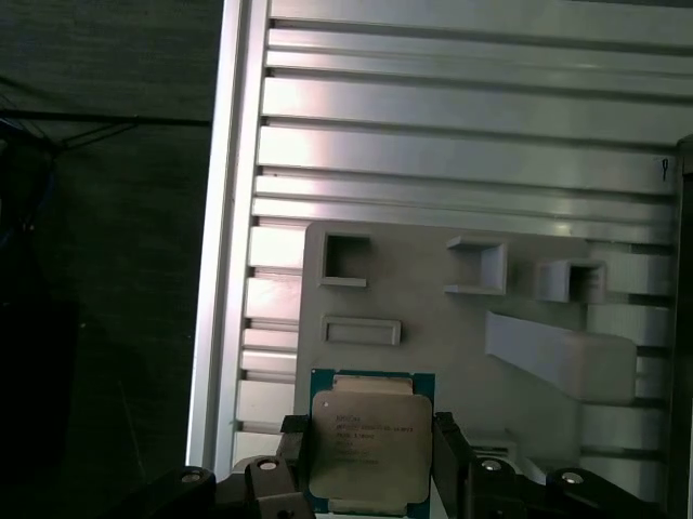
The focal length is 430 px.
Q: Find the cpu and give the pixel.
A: column 367, row 434
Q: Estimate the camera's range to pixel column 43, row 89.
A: Approximately 1.213 m.
